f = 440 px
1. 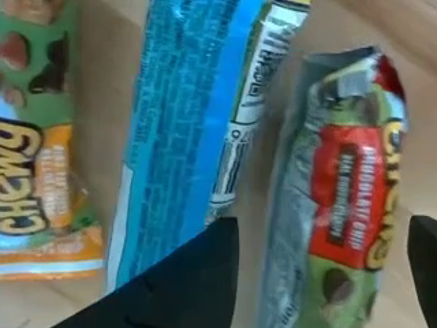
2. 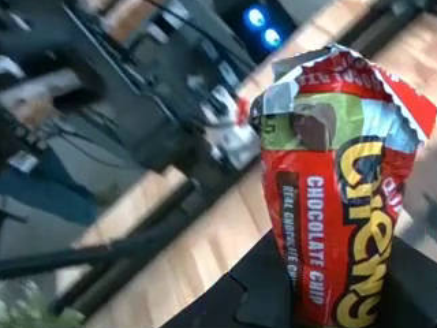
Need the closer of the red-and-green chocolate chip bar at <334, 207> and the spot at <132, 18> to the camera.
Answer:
red-and-green chocolate chip bar at <334, 207>
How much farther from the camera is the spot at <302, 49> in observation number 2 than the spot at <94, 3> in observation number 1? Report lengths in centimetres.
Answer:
58
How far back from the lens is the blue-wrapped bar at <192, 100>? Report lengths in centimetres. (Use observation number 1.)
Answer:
9
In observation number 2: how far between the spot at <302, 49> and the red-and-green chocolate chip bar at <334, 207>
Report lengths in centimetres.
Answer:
67
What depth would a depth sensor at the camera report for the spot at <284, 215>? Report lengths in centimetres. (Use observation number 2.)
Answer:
7
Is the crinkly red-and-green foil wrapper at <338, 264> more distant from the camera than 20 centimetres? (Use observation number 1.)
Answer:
No
